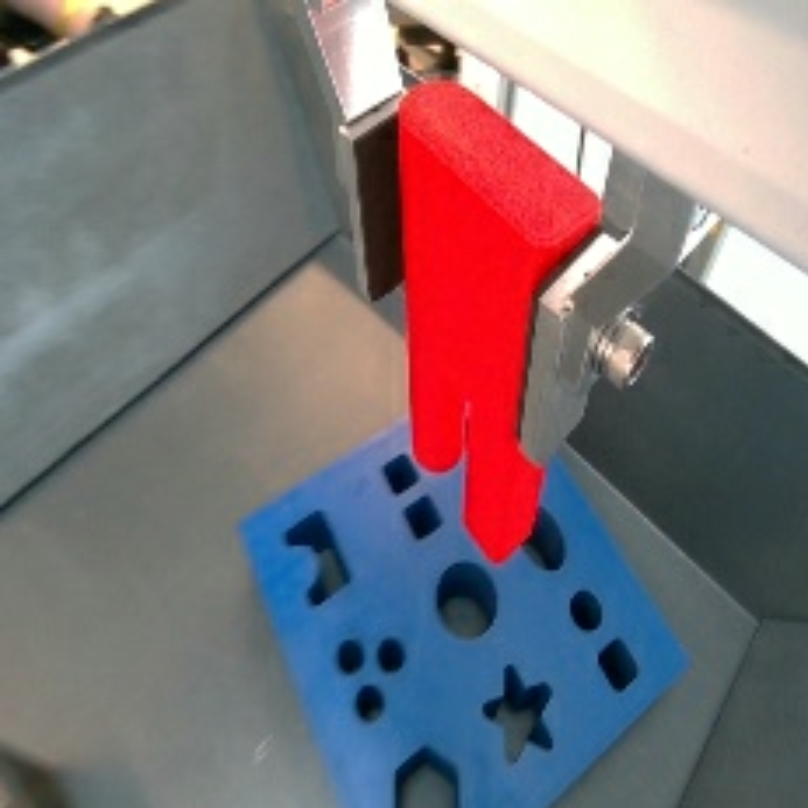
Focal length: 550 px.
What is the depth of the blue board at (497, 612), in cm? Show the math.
True size ≈ 22.2 cm
Endpoints: (315, 730), (606, 543)
Size in pixels = √((606 - 315)² + (730 - 543)²) = 346 px
Distance = focal length · true size / size in pixels = 550 · 22.2 / 346 = 35.3 cm
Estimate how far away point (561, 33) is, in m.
0.077
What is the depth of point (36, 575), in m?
0.422
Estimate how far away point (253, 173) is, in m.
0.544
